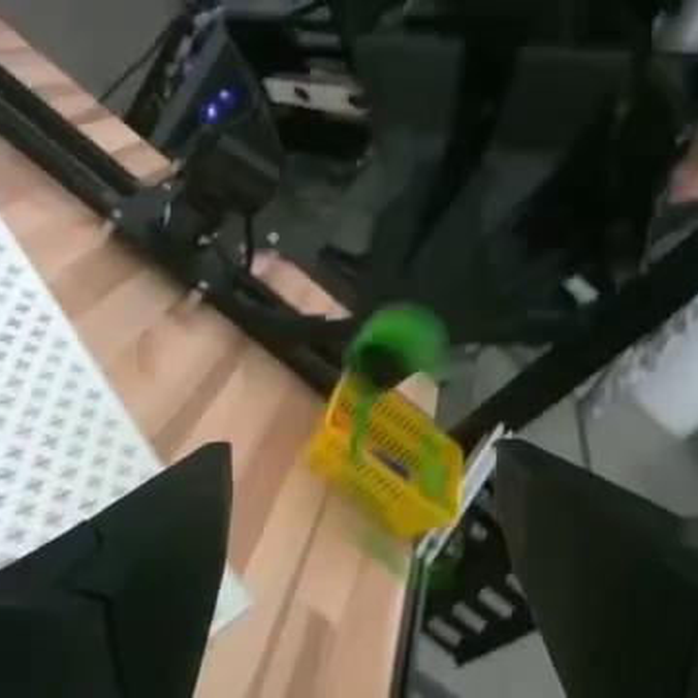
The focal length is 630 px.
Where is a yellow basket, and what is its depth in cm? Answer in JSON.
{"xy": [380, 477], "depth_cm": 56.9}
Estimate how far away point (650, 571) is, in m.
0.066
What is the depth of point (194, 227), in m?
0.615
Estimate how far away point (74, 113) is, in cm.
71.8
